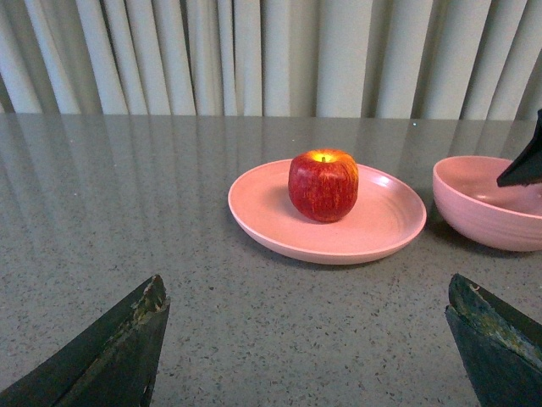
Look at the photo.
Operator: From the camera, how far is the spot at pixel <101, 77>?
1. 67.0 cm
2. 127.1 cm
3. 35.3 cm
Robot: 1. 67.0 cm
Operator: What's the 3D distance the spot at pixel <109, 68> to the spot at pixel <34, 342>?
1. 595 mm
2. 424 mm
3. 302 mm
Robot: 1. 595 mm
